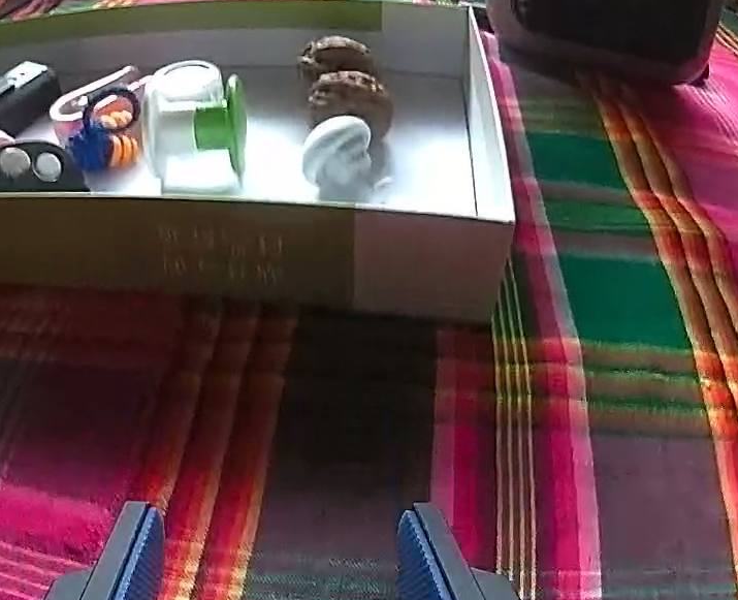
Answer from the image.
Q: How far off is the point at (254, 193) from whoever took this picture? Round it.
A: 8in
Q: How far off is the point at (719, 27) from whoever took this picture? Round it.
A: 16in
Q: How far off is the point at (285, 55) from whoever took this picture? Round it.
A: 10in
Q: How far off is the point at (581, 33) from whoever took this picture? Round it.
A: 11in
